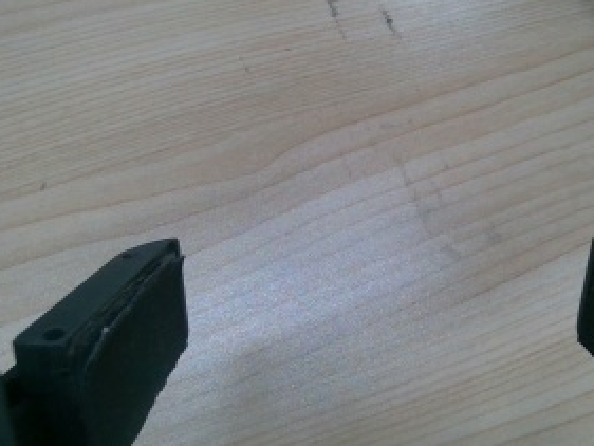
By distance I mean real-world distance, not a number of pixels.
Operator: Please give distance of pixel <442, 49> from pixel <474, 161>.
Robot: approx 52 millimeters
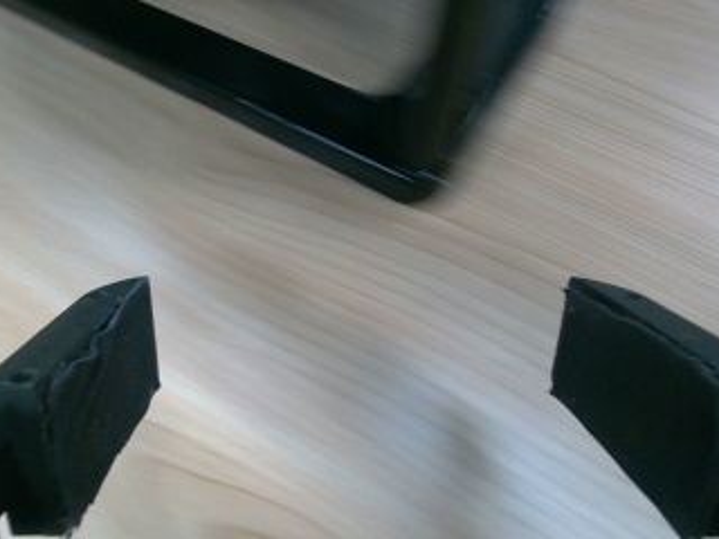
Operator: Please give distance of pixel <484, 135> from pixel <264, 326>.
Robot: approx 111 millimeters
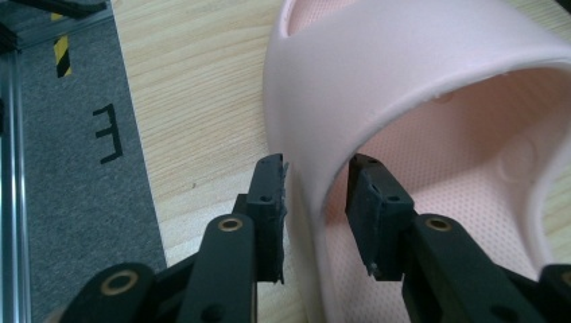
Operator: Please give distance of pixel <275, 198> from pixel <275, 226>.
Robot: approx 7 millimeters
